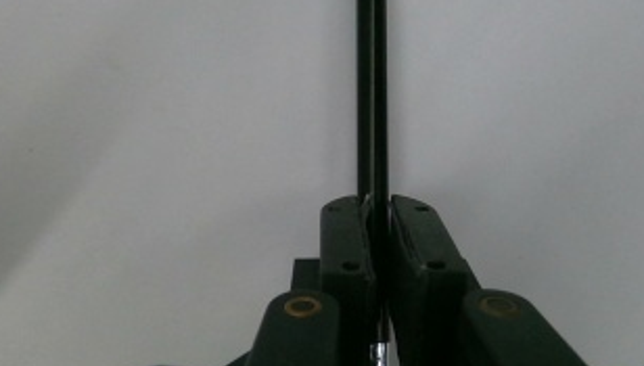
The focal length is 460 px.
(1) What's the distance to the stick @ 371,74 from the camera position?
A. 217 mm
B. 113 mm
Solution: B. 113 mm
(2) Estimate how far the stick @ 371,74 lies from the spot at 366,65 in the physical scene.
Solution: 2 mm
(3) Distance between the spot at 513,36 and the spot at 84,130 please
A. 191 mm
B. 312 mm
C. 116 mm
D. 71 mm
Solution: C. 116 mm
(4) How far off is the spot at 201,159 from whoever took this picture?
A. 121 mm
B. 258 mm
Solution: A. 121 mm
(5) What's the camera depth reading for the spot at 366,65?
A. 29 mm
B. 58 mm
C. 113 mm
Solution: C. 113 mm
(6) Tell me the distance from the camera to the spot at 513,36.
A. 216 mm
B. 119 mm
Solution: B. 119 mm
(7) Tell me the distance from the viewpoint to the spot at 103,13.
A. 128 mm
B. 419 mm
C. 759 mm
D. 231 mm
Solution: A. 128 mm
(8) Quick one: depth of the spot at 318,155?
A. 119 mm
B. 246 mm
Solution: A. 119 mm
